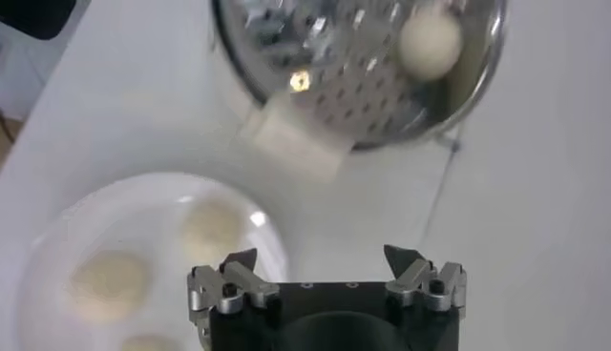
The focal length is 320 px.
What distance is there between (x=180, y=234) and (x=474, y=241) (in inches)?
20.52

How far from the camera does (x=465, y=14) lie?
0.36m

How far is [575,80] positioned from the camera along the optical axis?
0.68 meters

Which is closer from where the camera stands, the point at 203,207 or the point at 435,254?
the point at 203,207

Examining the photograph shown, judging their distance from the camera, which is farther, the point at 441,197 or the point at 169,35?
the point at 441,197

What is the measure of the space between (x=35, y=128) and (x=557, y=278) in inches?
37.26

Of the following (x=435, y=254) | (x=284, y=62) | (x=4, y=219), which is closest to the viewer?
(x=284, y=62)

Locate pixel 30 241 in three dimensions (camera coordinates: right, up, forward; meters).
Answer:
(-0.320, -0.070, 0.359)

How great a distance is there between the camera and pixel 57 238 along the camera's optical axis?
354mm

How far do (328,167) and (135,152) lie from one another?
26.5cm

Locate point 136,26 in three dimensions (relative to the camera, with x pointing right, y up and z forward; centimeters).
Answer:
(-21.7, 19.7, 39.6)

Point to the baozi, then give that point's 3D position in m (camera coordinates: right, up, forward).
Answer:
(429, 43), at (0.130, 0.148, 0.336)

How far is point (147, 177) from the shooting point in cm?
37.7

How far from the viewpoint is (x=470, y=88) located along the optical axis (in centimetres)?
33.1

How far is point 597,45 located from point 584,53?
4.9cm

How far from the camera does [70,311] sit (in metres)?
0.37

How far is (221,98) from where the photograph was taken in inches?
17.06

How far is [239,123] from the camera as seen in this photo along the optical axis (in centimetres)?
44.2

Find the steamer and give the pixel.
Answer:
(363, 71)
